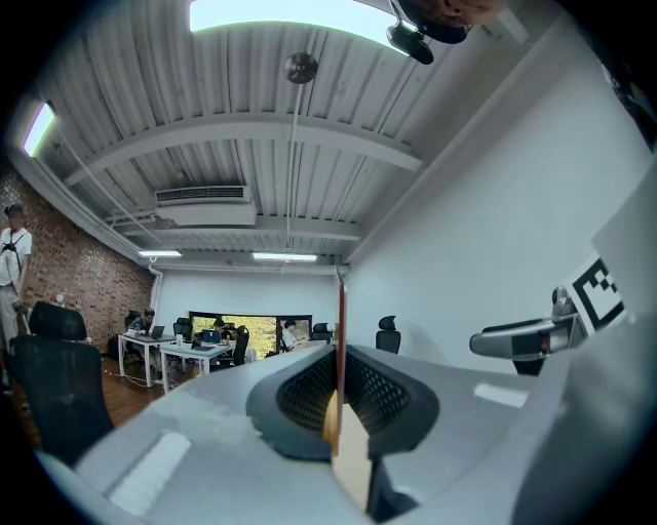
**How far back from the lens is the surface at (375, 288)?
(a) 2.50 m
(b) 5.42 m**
(a)

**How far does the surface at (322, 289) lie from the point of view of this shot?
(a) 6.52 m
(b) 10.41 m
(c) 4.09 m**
(c)

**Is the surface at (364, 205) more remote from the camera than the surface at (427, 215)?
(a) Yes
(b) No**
(a)

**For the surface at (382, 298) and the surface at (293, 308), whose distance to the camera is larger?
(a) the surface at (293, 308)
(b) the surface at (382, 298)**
(a)

